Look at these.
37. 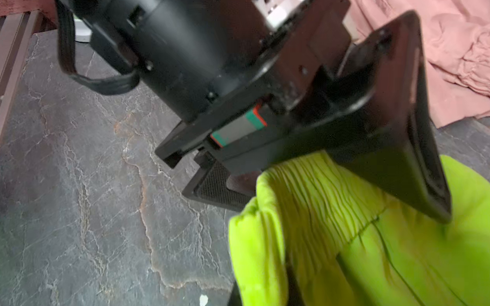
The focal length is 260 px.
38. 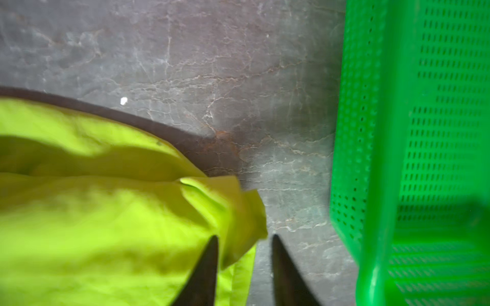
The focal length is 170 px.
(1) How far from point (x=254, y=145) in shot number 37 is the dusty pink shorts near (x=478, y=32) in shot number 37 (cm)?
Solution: 27.1cm
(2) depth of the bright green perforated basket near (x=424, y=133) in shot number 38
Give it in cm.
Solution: 18.9cm
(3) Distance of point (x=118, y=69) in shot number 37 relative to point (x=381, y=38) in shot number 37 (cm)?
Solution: 9.3cm
